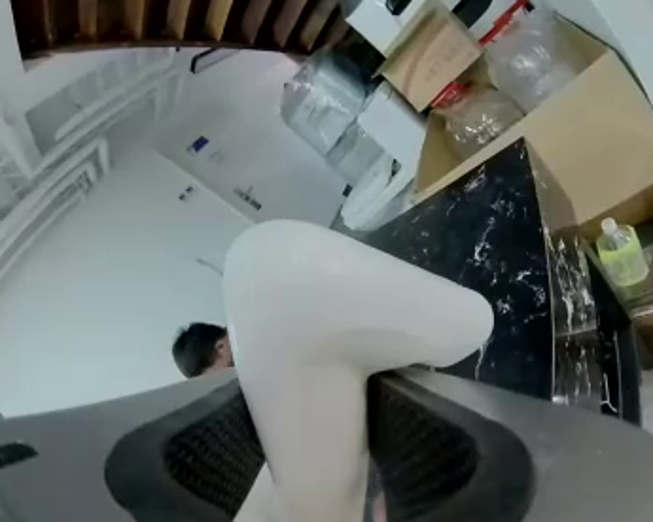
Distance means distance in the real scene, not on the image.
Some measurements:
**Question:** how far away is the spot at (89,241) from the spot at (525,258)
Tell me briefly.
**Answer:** approx 9.3 feet

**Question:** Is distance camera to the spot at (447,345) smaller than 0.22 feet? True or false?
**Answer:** false

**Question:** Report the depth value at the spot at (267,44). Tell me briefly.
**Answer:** Maybe 6.0 feet.

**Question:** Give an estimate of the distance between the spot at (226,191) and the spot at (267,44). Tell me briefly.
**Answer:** I'd say 4.7 feet.

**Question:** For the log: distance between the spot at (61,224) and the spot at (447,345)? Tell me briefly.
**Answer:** That's roughly 9.7 feet.

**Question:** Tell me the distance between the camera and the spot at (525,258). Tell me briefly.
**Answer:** Around 0.8 feet.

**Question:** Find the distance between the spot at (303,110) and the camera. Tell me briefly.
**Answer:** Maybe 4.7 feet.

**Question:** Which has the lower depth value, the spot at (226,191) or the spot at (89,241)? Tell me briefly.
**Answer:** The closer one is the spot at (89,241).

